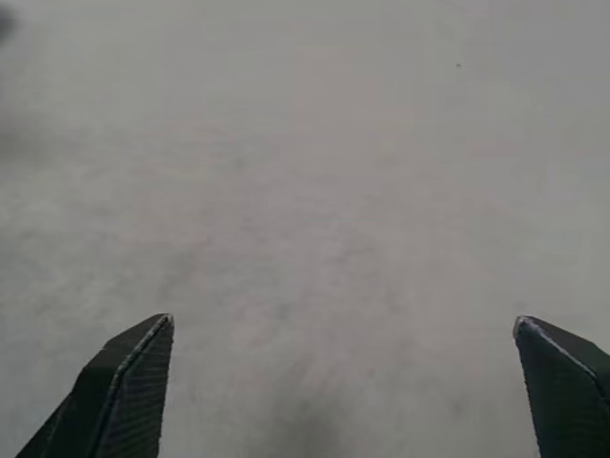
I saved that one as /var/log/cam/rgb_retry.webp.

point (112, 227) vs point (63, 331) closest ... point (63, 331)
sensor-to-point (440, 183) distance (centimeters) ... 19.7
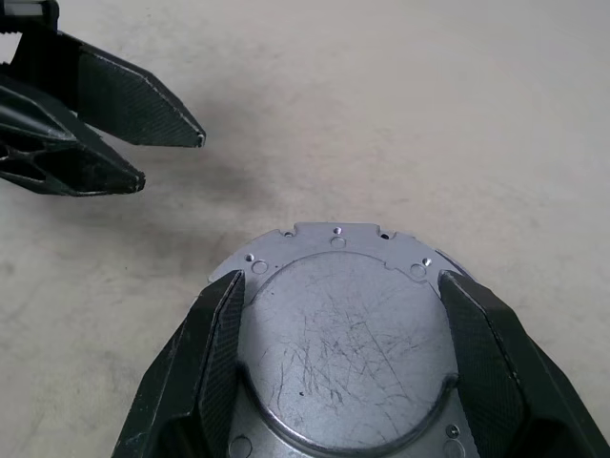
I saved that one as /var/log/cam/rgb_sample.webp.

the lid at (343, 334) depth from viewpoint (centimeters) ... 9.5
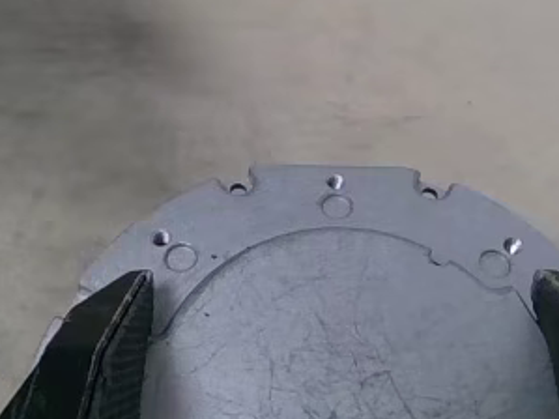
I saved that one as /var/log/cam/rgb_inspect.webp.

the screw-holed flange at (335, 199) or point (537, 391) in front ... point (537, 391)
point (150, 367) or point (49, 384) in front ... point (49, 384)
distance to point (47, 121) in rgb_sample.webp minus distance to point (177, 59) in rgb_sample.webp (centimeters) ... -14.9
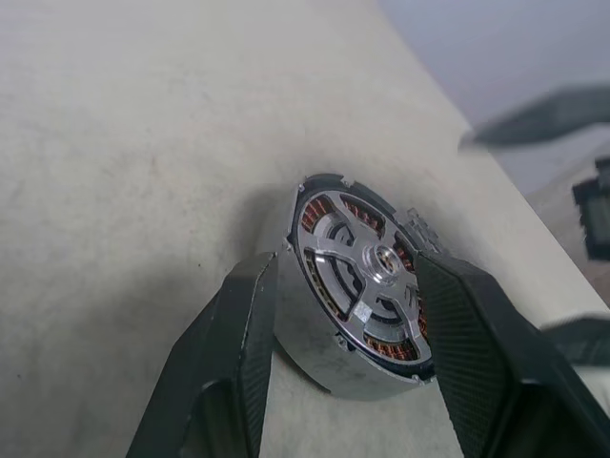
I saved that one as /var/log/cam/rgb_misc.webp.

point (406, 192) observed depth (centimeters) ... 29.7
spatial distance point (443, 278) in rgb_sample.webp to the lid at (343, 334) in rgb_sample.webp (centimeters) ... 3.3
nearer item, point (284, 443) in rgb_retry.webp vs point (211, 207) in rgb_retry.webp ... point (284, 443) in rgb_retry.webp
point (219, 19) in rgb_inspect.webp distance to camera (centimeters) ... 17.1
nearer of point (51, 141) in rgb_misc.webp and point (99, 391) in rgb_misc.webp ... point (99, 391) in rgb_misc.webp
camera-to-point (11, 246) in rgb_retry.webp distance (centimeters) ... 17.8
